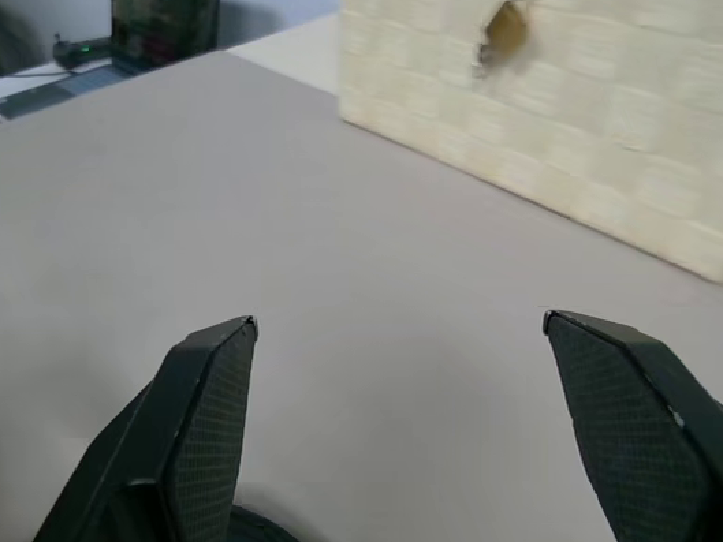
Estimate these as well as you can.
Compare pixel (x=674, y=490) with pixel (x=699, y=266): which one is closer to the camera? Answer in JSON. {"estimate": "pixel (x=674, y=490)"}
Find which of pixel (x=619, y=38) and pixel (x=522, y=149) lies farther from the camera. Answer in JSON. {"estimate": "pixel (x=522, y=149)"}
Note to self: check how much farther pixel (x=401, y=15) is from the camera than pixel (x=172, y=377). In m, please. Answer in JSON. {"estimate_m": 0.340}
Distance of pixel (x=671, y=8) from the lens in m? Answer in JSON. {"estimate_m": 0.298}
What's the distance between pixel (x=401, y=15) and pixel (x=522, y=149) in m? Answer in JSON. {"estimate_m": 0.138}
